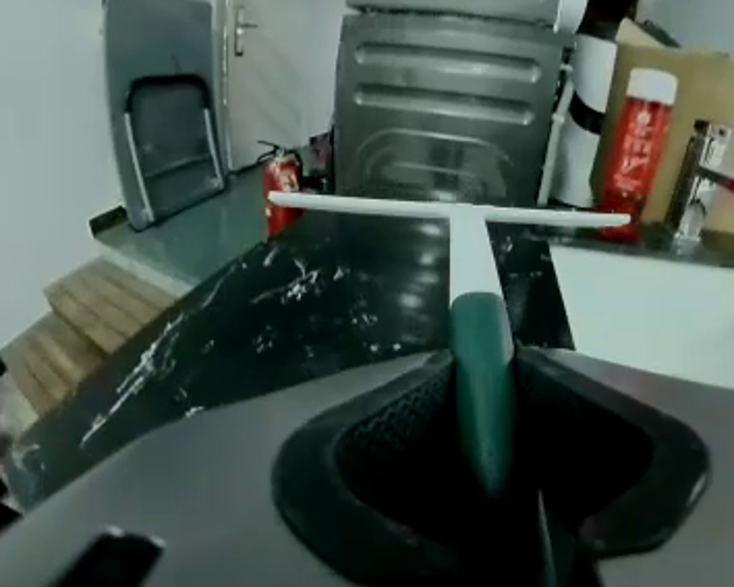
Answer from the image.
Question: The surface at column 384, row 75 and the surface at column 473, row 81: distance? A rough figure will do.
Answer: approx 20 centimetres

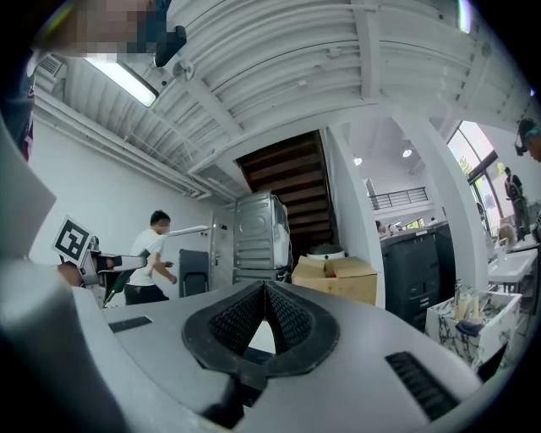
Question: The surface at column 197, row 129 and the surface at column 290, row 112: distance? A rough figure will do.
Answer: approx 123 centimetres

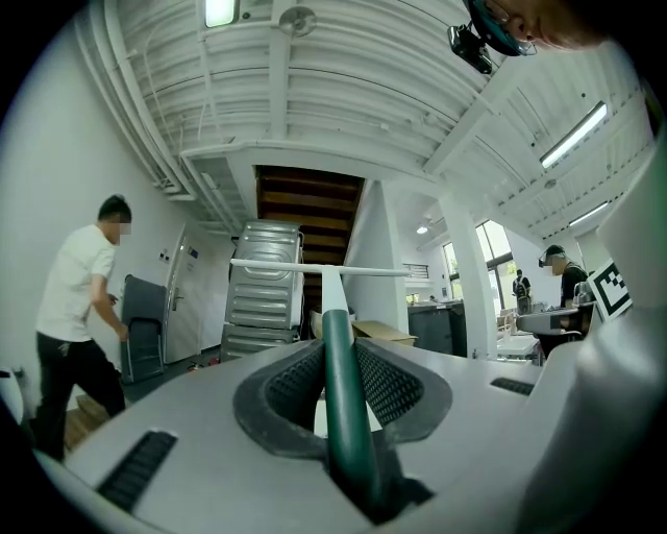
Question: The surface at column 420, row 174 and the surface at column 367, row 179: distance? A rough figure will do.
Answer: approx 62 centimetres

